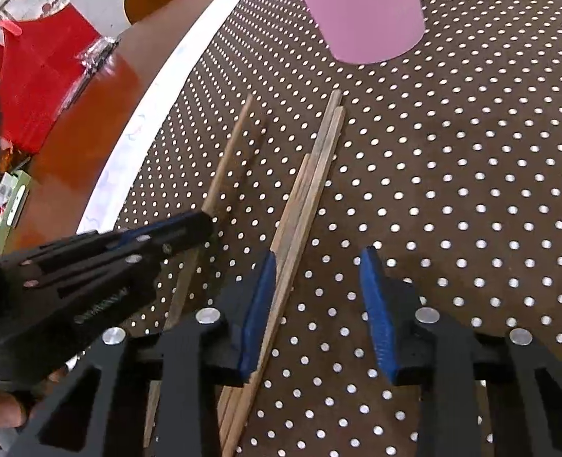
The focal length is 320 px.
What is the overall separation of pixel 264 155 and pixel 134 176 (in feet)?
0.496

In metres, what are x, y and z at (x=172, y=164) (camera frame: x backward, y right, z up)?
(-0.257, -0.093, 0.052)

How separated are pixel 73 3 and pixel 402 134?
1.225m

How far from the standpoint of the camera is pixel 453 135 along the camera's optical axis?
0.489 ft

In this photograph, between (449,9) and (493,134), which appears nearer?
(493,134)

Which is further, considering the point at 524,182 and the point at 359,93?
the point at 359,93

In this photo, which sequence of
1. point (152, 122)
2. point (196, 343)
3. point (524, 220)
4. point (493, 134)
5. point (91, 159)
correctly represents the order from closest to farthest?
point (196, 343) → point (524, 220) → point (493, 134) → point (152, 122) → point (91, 159)

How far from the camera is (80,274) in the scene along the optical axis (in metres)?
0.102

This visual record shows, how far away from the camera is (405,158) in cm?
15.9

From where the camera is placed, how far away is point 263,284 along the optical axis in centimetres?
9.6

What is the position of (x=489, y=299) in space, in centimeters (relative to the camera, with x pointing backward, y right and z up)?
(-11.5, 8.8, -3.5)

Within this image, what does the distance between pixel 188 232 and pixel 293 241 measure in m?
0.058

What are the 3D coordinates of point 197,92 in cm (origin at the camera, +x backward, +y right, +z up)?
(-29.0, -8.7, 13.1)

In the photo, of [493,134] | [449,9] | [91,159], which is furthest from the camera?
[91,159]

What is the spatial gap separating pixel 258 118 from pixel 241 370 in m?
0.197

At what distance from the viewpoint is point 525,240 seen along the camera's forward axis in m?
0.114

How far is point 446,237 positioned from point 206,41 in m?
0.355

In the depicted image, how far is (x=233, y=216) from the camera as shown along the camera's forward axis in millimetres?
201

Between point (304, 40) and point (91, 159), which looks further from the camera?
point (91, 159)

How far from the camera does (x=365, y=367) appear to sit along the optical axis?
0.131 meters

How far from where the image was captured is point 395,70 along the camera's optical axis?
0.186 m

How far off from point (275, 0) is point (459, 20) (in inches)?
9.09

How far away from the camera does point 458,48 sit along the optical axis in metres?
0.166
